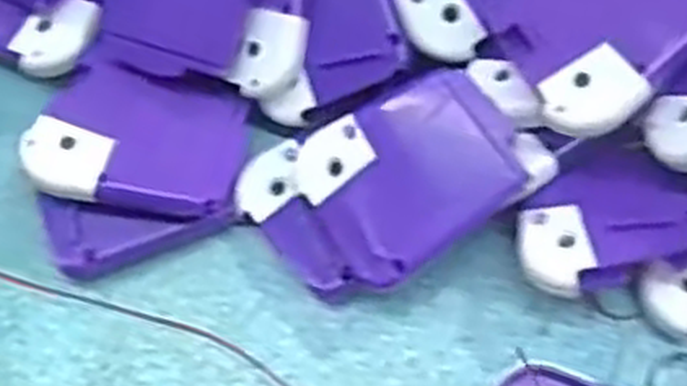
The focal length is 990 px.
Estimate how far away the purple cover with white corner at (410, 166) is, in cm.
29.4
